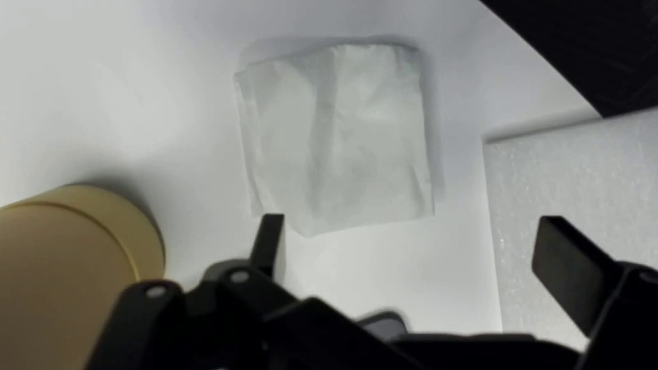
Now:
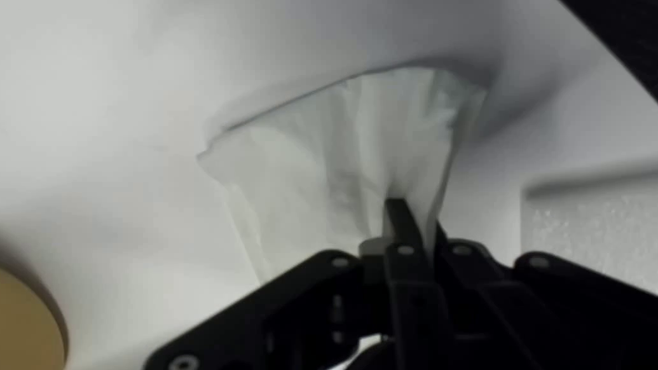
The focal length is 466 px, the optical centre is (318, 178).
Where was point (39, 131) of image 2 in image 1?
[165, 100]
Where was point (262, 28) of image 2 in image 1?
[310, 31]
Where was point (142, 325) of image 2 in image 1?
[220, 245]
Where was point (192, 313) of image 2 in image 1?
hidden
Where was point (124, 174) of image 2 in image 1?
[217, 129]
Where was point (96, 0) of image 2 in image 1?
[210, 16]
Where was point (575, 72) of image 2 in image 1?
[506, 56]
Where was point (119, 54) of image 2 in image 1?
[221, 49]
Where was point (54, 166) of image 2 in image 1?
[172, 124]
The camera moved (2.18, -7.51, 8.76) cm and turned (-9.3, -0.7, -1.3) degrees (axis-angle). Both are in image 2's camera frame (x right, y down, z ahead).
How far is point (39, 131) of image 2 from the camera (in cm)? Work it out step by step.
Match in image 1: (165, 100)
Lens distortion: small
Without the rotation = (165, 100) rotated by (9.3, 0.7, 1.3) degrees = (168, 16)
Parallax in x = 168 - 39 = 129 px
Pixels from centre = 168 - 318 = -150 px
Depth = (focal length * move right - pixels from centre * move ahead) / parallax = (466 * 2.18 - (-150) * 8.76) / 129 = (1015.88 - (-1314)) / 129 = 2329.88 / 129 = 18.1 cm
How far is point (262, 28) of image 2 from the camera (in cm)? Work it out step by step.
Match in image 1: (310, 31)
Lens distortion: small
Without the rotation = (310, 31) rotated by (9.3, 0.7, 1.3) degrees = (320, -58)
Parallax in y = -58 - 28 = -86 px
Pixels from centre = -58 - 178 = -236 px
Depth = (focal length * move down - pixels from centre * move ahead) / parallax = (466 * (-7.51) - (-236) * 8.76) / (-86) = (-3499.66 - (-2067.36)) / (-86) = -1432.3 / (-86) = 16.7 cm
